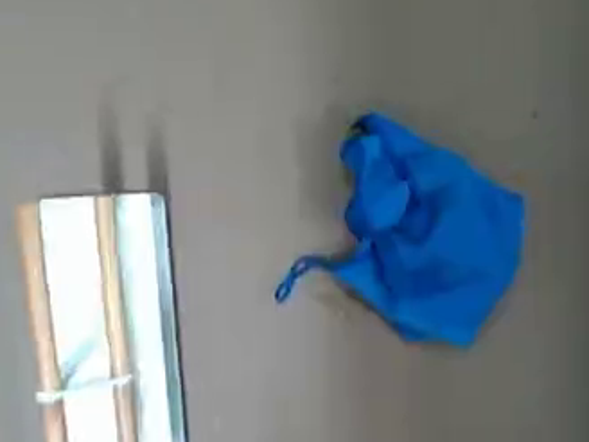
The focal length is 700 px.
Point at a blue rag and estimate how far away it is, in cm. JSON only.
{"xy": [437, 230], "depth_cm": 52.2}
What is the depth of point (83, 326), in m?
0.550
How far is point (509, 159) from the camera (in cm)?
53.8
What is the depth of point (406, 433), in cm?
57.5
